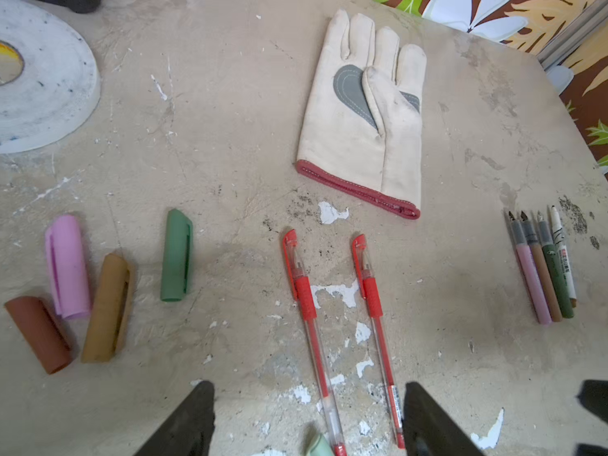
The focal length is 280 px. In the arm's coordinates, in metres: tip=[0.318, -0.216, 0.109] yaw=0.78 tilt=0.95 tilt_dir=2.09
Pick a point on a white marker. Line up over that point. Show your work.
White marker: at (561, 255)
Spot straight below the gripper: (255, 393)
Error right in the image ≈ 0.357 m
Error up in the image ≈ 0.132 m
Image right, in the arm's axes = (cos(yaw), sin(yaw)) = (cos(0.78), sin(0.78)) = (0.711, 0.703)
Image up, in the arm's axes = (-sin(yaw), cos(yaw)) = (-0.703, 0.711)
Move = error right × image right + error up × image up = 0.357 × (0.711, 0.703) + 0.132 × (-0.703, 0.711) = (0.161, 0.345) m
New position = tip + move = (0.318, -0.216) + (0.161, 0.345) = (0.479, 0.129) m
Length of the move = √(0.161² + 0.345²) = 0.381 m
Lined up before moving (within 0.02 m)? 0.381 ≥ 0.02, so no
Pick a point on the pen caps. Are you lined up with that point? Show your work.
Pen caps: at (108, 306)
Spot straight below the gripper: (255, 393)
Error right in the image ≈ -0.087 m
Error up in the image ≈ 0.043 m
Image right, in the arm's axes = (cos(yaw), sin(yaw)) = (cos(0.78), sin(0.78)) = (0.711, 0.703)
Image up, in the arm's axes = (-sin(yaw), cos(yaw)) = (-0.703, 0.711)
Move = error right × image right + error up × image up = -0.087 × (0.711, 0.703) + 0.043 × (-0.703, 0.711) = (-0.092, -0.031) m
New position = tip + move = (0.318, -0.216) + (-0.092, -0.031) = (0.226, -0.247) m
Length of the move = √((-0.092)² + (-0.031)²) = 0.097 m
Lined up (within 0.02 m)? 0.097 ≥ 0.02, so no
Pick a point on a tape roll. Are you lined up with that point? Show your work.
Tape roll: at (2, 107)
Spot straight below the gripper: (255, 393)
Error right in the image ≈ -0.172 m
Error up in the image ≈ 0.153 m
Image right, in the arm's axes = (cos(yaw), sin(yaw)) = (cos(0.78), sin(0.78)) = (0.711, 0.703)
Image up, in the arm's axes = (-sin(yaw), cos(yaw)) = (-0.703, 0.711)
Move = error right × image right + error up × image up = -0.172 × (0.711, 0.703) + 0.153 × (-0.703, 0.711) = (-0.230, -0.012) m
New position = tip + move = (0.318, -0.216) + (-0.230, -0.012) = (0.088, -0.228) m
Length of the move = √((-0.230)² + (-0.012)²) = 0.230 m
Lined up (within 0.02 m)? 0.230 ≥ 0.02, so no
